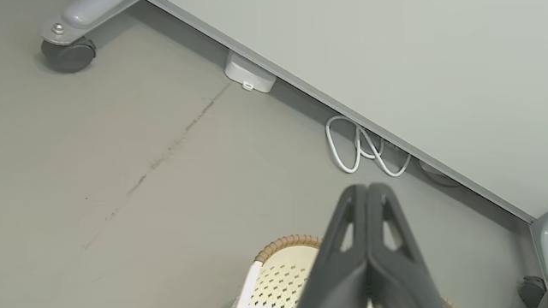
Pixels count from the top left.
Input: In this picture, how far from the camera is the surface at (510, 108)? Use millimetres. Answer in a sentence.
Output: The distance between the lens and the surface at (510, 108) is 689 mm.
Input: So how far is the surface at (510, 108) from the surface at (61, 47)? Use millimetres. Answer in a sentence.
Output: The 3D distance between the surface at (510, 108) and the surface at (61, 47) comes to 716 mm.
Input: What distance separates the surface at (61, 47) from the camera? Use millimetres. Answer in a sentence.
Output: Along the camera's viewing axis, the surface at (61, 47) is 662 mm out.
Input: Compute the depth of the surface at (48, 213) in camera coordinates. Use millimetres. Answer in a sentence.
Output: The surface at (48, 213) is at a depth of 555 mm.
Input: Tell me the distance between the camera and the surface at (37, 239). Use millimetres. Answer in a sentence.
Output: In this image, the depth of the surface at (37, 239) is roughly 531 mm.
Input: If you stretched a string from the surface at (515, 10) straight to the surface at (221, 62), how long would it be? Use millimetres. Answer in a sentence.
Output: The segment joining the surface at (515, 10) and the surface at (221, 62) has a length of 540 mm.
Input: What's the depth to the surface at (221, 62)? Use millimetres. Answer in a sentence.
Output: The distance from the camera to the surface at (221, 62) is 856 mm.
Input: Measure the straight-line distance from the surface at (107, 135) to the surface at (37, 239). Use millimetres. Answer in a sentence.
Output: The surface at (37, 239) lies at a distance from the surface at (107, 135) of about 175 mm.
